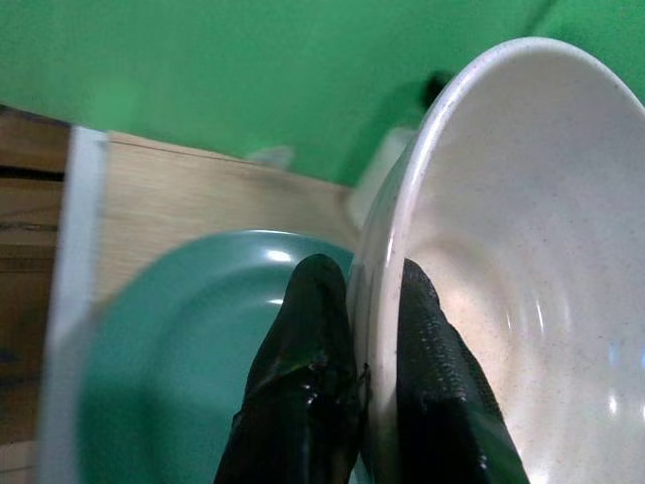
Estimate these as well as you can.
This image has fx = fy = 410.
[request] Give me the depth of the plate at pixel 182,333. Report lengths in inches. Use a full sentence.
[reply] In camera coordinates, the plate at pixel 182,333 has a depth of 8.4 in.
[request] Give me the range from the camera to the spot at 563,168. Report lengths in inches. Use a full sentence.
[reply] Along the camera's viewing axis, the spot at 563,168 is 5.4 in out.
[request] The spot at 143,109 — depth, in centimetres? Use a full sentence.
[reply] The estimated depth of the spot at 143,109 from the camera is 32.9 cm.
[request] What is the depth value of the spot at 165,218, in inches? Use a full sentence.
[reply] Along the camera's viewing axis, the spot at 165,218 is 11.4 in out.
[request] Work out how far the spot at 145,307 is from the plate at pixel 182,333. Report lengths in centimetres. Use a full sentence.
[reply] The real-world distance between the spot at 145,307 and the plate at pixel 182,333 is approximately 2.5 cm.
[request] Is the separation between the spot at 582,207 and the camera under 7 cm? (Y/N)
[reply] N
